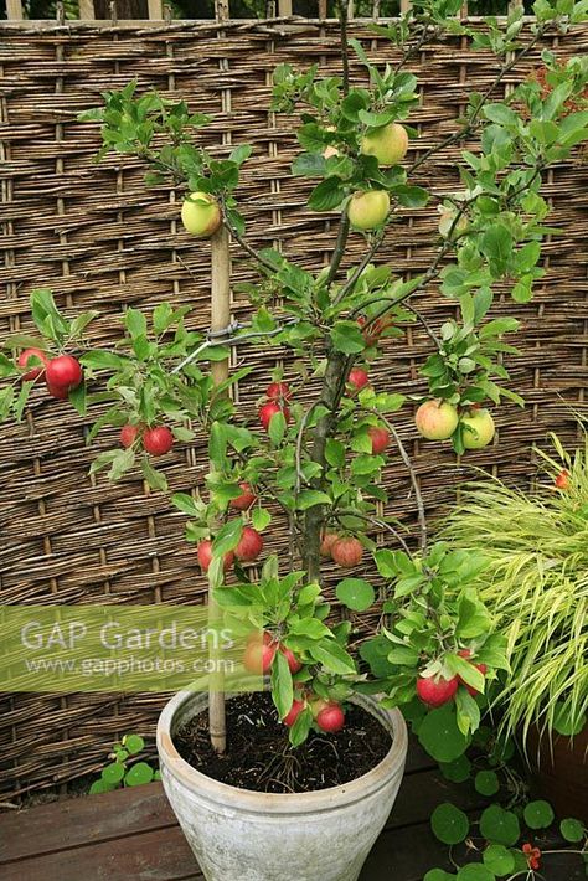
Of the green leaf @ (282, 685) and the wooden stake, the camera is closer to the green leaf.
In real life, the green leaf @ (282, 685) is about 0.10 m long.
Measured along its longest side, the pot rim is about 0.40 m.
